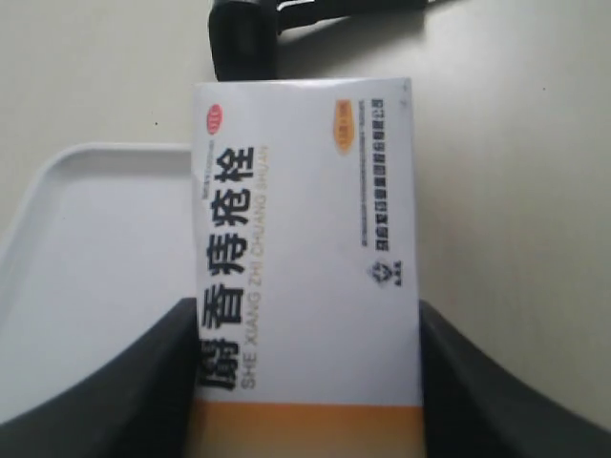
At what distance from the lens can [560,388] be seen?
7.94 inches

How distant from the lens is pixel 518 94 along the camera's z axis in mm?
291

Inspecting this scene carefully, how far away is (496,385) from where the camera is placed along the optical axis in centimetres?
7.9

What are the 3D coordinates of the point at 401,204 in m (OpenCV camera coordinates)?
(0.023, -0.001, 0.110)

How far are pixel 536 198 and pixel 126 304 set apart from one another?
22.2 centimetres

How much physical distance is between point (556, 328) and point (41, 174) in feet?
0.97

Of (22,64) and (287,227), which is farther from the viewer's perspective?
(22,64)

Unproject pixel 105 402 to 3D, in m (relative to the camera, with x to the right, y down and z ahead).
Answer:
(-0.030, 0.029, 0.071)

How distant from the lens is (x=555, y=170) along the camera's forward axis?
259mm

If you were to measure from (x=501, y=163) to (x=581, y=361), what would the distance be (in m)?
0.11

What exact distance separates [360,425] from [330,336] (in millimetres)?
19

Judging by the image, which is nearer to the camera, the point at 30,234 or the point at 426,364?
the point at 426,364

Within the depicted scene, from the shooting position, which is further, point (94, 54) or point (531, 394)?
point (94, 54)

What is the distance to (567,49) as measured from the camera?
1.006 ft

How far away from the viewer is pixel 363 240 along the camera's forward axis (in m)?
0.11

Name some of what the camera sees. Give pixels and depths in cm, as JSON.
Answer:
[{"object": "medicine box", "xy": [304, 239], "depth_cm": 11.1}]

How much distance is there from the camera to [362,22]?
34.3 cm

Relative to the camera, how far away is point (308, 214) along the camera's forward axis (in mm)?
112
